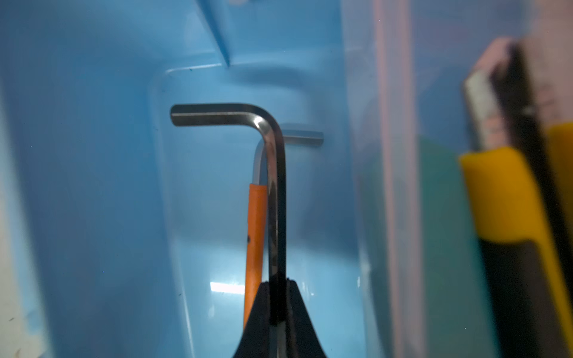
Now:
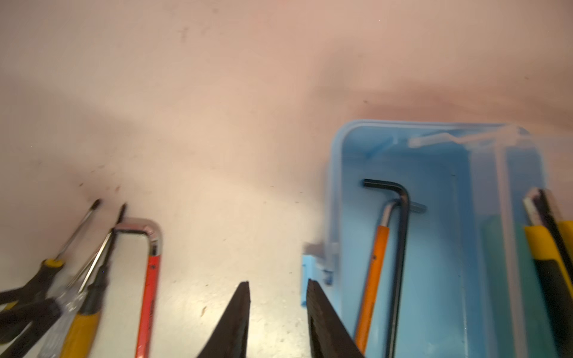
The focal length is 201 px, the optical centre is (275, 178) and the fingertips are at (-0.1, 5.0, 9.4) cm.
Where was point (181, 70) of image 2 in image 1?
out of view
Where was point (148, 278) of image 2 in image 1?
out of view
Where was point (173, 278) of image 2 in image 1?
out of view
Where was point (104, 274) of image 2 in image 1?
out of view
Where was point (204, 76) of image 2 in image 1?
out of view
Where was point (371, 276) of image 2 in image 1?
[248, 264]
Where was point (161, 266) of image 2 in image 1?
out of view
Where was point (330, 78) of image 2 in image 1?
out of view
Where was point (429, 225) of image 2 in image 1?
[331, 170]
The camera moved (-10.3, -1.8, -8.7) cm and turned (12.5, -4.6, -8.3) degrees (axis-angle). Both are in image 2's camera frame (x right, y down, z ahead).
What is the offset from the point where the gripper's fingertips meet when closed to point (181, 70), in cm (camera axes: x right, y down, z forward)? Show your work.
In image 1: out of view, so can't triangulate
Depth by eye ≈ 25.6 cm
Right of the camera ≈ -12.0 cm
Down from the camera ≈ -12.8 cm
From the fingertips = (right, down, depth) − fingertips = (-12.0, -12.8, 25.6) − (-0.1, 5.0, 9.4) = (-11.9, -17.8, 16.2) cm
Between the fingers? no
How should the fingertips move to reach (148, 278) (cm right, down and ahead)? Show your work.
In image 1: out of view, so can't triangulate
Depth by eye ≈ 21.2 cm
Right of the camera ≈ -13.4 cm
Down from the camera ≈ 9.9 cm
From the fingertips = (right, down, depth) − fingertips = (-13.4, 9.9, 21.2) − (-0.1, 5.0, 9.4) = (-13.3, 4.9, 11.8) cm
Between the fingers? no
